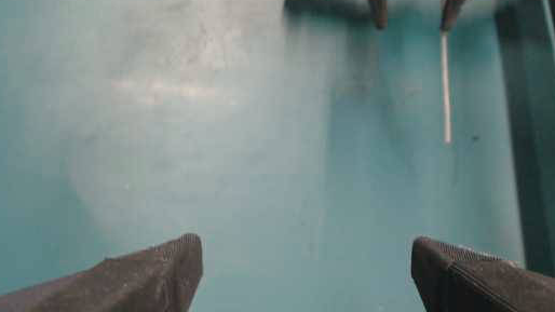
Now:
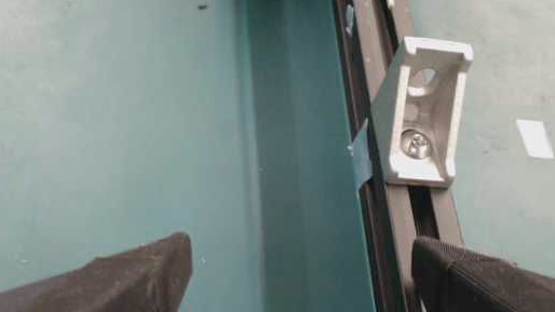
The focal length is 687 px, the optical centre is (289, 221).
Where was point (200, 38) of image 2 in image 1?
[476, 161]
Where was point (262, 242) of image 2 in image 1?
hidden
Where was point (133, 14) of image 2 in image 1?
[430, 145]
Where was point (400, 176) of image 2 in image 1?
out of view
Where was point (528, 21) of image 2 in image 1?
out of view
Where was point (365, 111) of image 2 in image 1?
out of view
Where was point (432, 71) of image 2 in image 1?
out of view
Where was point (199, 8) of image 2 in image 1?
[474, 139]
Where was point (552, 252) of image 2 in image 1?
out of view
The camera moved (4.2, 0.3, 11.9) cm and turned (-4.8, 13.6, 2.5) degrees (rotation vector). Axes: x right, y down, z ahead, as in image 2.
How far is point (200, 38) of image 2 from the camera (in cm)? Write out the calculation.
Same point in image 1: (476, 161)
Lens distortion: small
With the camera's turn undone = (476, 161) rotated by (4.8, -13.6, -2.5) degrees = (306, 101)
Shift in x = 306 - 200 = 106 px
Pixels from centre = 306 - 289 = 17 px
Depth = (focal length * move right - pixels from centre * move ahead) / shift = (687 * 4.2 - 17 * 11.9) / 106 = (2885.4 - 202.3) / 106 = 2683.1 / 106 = 25.3 cm
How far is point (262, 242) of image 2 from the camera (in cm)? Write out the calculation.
Same point in image 1: hidden, so can't triangulate
Depth by eye: about 20.9 cm
